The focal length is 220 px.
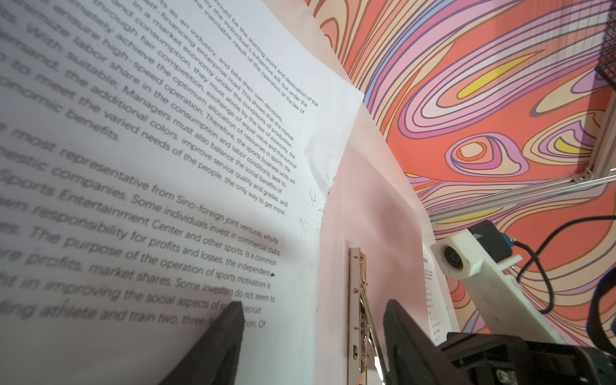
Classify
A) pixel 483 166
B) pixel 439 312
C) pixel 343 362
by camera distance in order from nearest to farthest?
pixel 343 362 → pixel 439 312 → pixel 483 166

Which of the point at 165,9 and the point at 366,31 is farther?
the point at 366,31

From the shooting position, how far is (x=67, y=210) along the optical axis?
0.216 feet

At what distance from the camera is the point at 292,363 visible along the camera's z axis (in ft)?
0.378

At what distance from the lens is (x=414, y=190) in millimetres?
697

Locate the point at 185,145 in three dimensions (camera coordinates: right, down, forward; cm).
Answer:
(-5.6, -2.0, 10.1)

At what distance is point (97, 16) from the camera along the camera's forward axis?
87 millimetres

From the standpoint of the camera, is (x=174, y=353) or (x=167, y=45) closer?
(x=174, y=353)

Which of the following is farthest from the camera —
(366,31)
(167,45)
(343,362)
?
(366,31)

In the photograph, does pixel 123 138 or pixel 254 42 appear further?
pixel 254 42

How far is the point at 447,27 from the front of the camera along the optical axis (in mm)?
400

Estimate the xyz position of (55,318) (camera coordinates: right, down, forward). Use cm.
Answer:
(-6.5, 3.0, 5.8)

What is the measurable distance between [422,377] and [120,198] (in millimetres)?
109

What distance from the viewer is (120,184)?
78mm

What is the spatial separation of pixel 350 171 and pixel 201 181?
0.176 metres

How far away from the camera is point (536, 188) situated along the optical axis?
70.4cm

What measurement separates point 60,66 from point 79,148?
0.027 meters

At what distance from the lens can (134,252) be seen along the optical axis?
0.250 ft

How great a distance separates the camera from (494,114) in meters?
0.530

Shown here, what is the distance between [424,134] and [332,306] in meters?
0.556

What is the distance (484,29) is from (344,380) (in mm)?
557

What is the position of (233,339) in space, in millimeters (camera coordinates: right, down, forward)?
(-28, 52, 86)
